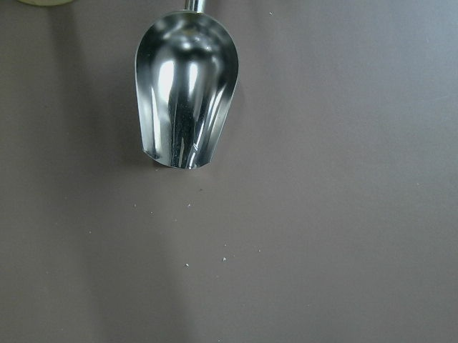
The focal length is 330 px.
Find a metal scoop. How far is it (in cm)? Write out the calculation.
Location: (187, 60)
Opposite edges: (136, 84), (235, 84)
Apparent size = 235 − 136 = 99 px
Physical size ≈ 9.2 cm
Depth = focal length × physical size ÷ apparent size = 330 × 9.2 ÷ 99 = 30.7 cm
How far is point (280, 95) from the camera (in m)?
0.35
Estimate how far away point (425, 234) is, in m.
0.35
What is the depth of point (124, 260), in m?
0.35
